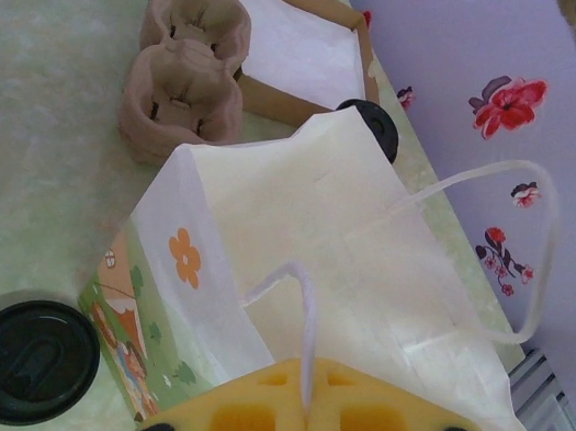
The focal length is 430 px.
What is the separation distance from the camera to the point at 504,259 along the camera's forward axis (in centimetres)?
70.0

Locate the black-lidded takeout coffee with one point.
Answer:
[29,361]

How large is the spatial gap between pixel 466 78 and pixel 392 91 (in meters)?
0.121

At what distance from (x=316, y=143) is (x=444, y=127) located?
1.868 feet

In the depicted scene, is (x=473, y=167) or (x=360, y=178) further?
(x=473, y=167)

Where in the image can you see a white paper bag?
[313, 208]

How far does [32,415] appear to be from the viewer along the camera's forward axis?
310mm

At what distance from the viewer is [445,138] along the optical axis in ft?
2.417

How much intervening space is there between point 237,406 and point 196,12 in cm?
49.5

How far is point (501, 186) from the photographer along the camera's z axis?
680 mm

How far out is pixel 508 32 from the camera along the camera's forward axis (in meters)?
0.626

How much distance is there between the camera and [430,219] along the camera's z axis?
661 mm

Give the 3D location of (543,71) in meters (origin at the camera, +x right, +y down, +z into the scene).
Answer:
(0.365, -0.205, 0.601)

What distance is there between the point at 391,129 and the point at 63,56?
35.8 cm

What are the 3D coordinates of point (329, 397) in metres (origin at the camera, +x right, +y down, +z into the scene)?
(0.007, 0.031, 0.072)

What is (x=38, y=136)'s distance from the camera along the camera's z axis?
409 millimetres

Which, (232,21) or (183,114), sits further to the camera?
(232,21)

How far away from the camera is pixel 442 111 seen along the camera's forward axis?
0.732 meters

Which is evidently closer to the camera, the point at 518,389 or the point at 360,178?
the point at 360,178
